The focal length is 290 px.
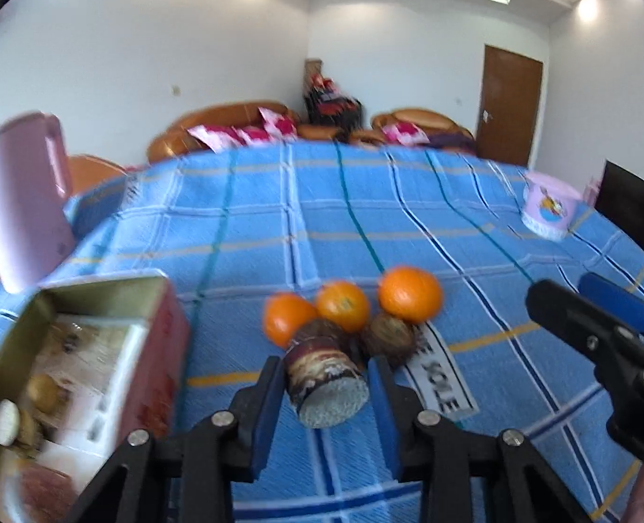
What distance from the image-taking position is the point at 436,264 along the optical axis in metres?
0.261

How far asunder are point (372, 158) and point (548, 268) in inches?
11.26

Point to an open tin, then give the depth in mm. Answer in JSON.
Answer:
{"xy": [99, 294], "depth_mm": 171}

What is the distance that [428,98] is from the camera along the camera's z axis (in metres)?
3.384

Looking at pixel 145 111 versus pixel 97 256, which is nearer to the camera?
pixel 97 256

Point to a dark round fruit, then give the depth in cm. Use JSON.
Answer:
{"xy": [388, 339], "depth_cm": 15.7}

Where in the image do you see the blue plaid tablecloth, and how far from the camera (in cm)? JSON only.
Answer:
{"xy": [334, 233], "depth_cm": 29.9}

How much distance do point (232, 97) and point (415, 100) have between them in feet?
8.037

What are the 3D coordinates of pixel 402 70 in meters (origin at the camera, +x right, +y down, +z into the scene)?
(1.107, -2.755, 3.315)

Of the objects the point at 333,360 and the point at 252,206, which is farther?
the point at 252,206

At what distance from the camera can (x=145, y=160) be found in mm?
2042

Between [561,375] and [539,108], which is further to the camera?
[539,108]

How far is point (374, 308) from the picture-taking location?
8.07 inches

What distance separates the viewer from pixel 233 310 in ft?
0.663

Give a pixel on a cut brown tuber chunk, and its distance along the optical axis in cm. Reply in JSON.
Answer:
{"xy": [325, 379], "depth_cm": 10.4}

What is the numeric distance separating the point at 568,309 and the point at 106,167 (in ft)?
4.208

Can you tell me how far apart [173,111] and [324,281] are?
2737mm

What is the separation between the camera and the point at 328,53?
11.618 feet

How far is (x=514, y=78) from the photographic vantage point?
2.711 meters

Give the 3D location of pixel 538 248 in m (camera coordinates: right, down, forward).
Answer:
(0.288, -0.025, 0.303)

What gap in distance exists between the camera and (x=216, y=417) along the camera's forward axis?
0.072m
